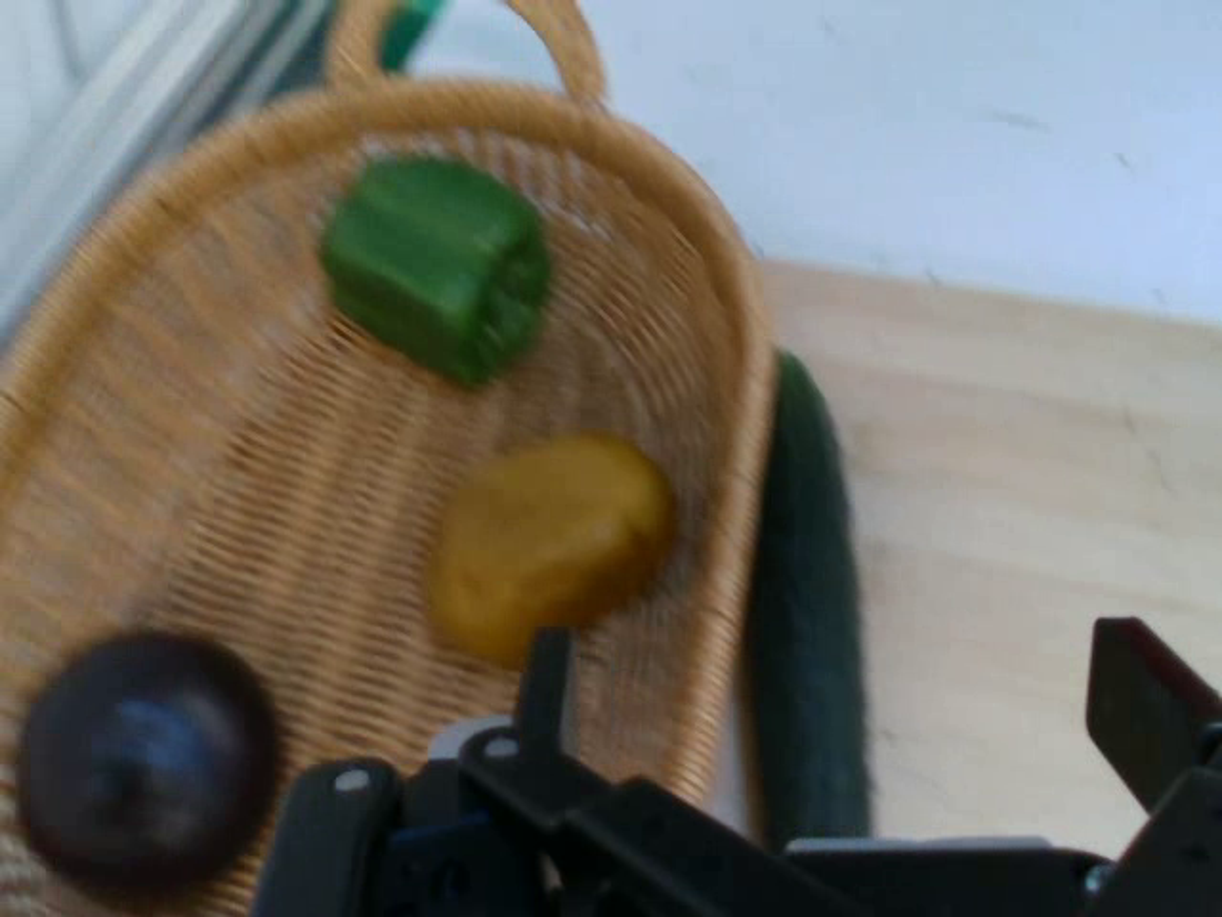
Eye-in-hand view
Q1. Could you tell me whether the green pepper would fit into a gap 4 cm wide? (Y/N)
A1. N

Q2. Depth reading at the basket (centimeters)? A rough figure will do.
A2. 45

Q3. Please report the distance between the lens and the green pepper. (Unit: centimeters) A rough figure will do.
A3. 42

